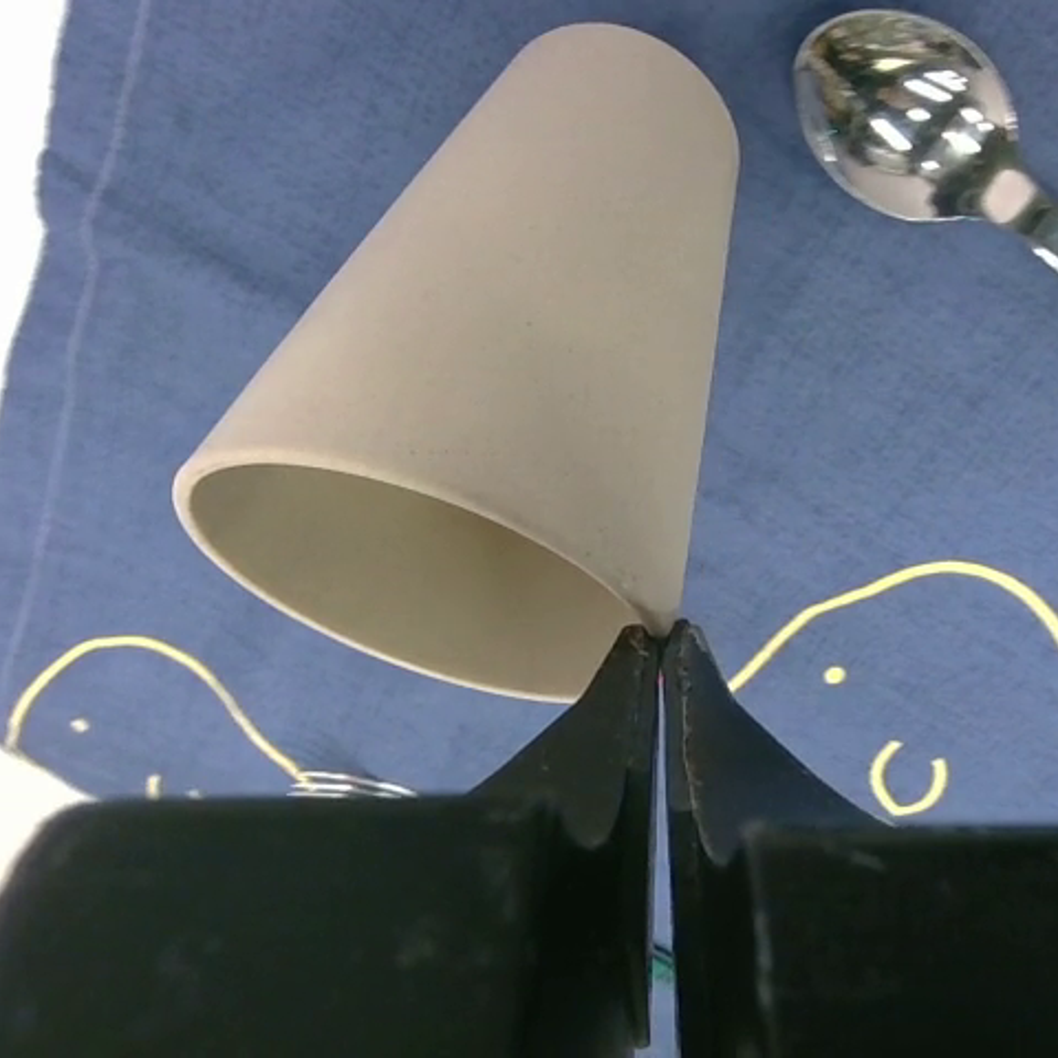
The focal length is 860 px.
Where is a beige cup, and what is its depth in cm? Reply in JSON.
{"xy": [503, 355], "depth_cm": 12.6}
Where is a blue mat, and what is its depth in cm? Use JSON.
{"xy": [935, 441], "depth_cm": 25.8}
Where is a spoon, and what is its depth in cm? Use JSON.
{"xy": [1034, 195], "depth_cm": 22.0}
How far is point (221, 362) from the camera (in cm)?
28.0
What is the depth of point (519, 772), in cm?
8.4
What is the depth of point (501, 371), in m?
0.125
